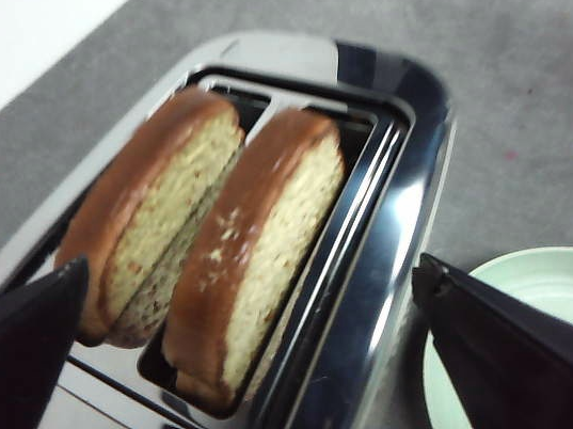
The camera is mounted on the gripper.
* **the bread at (258, 231) longest visible dimension:** 0.10m.
* **more remote of the pale mint-green plate and the bread at (258, 231):** The pale mint-green plate.
